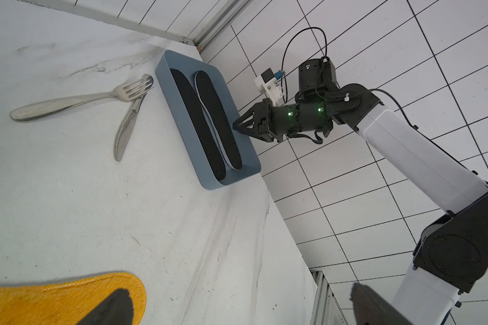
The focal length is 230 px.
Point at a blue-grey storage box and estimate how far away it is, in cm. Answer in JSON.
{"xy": [176, 61], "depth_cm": 46.0}
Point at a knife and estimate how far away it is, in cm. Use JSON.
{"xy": [125, 131], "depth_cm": 33.6}
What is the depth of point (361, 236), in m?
0.584
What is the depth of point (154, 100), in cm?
40.7
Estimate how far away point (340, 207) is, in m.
0.588
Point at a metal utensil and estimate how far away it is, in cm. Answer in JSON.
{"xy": [127, 92], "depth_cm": 36.2}
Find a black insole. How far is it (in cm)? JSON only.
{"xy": [188, 93], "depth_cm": 45.1}
